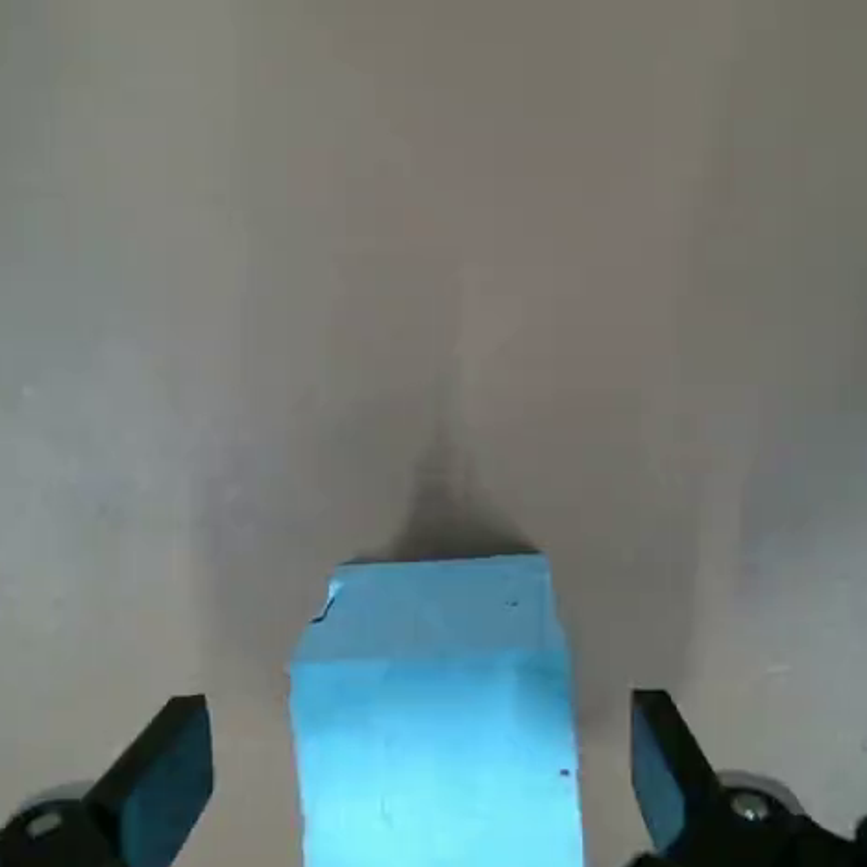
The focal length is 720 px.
Query: Tell me how far the end effector's fingertips are from the blue foam block at x=437, y=742. (Unit: m)
Result: About 0.012 m.
